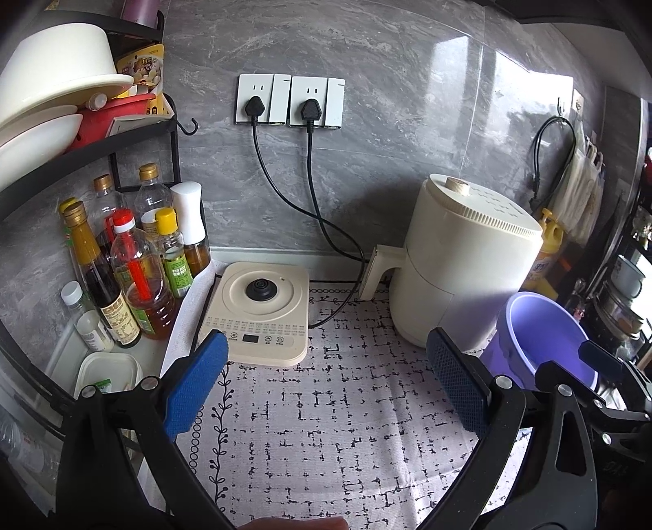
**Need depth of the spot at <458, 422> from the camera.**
11.1 in

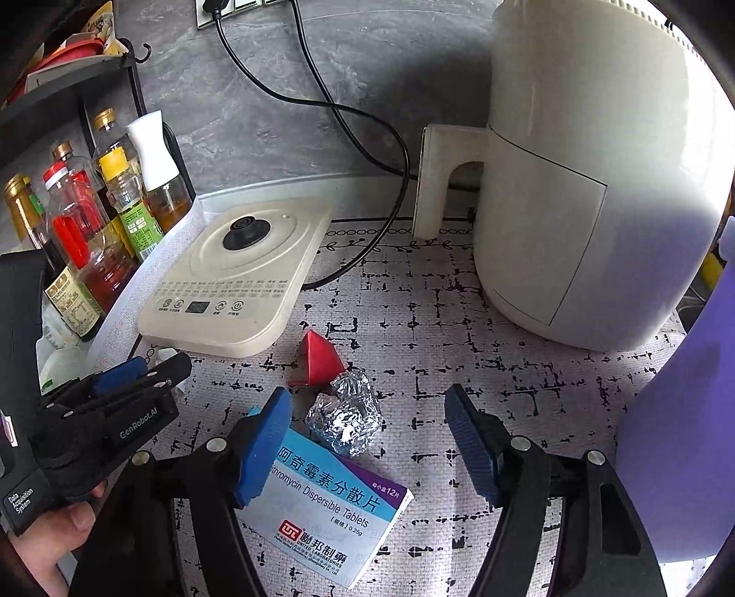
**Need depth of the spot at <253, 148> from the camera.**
11.7 in

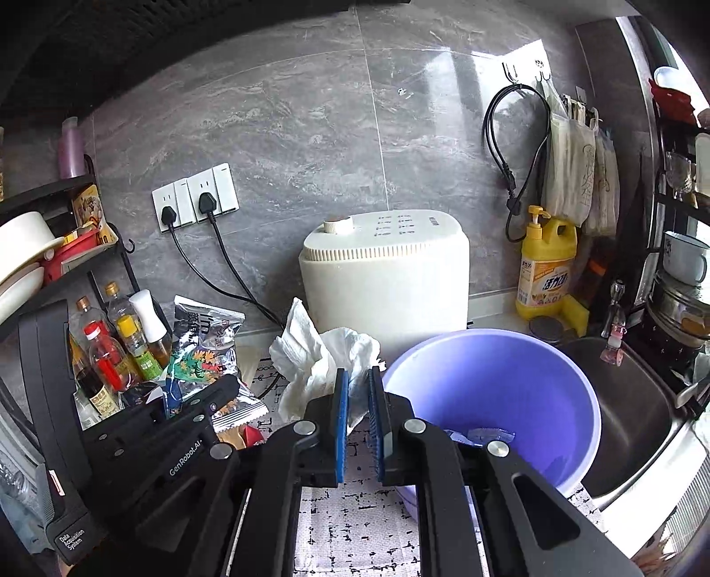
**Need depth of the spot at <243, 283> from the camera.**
19.4 in

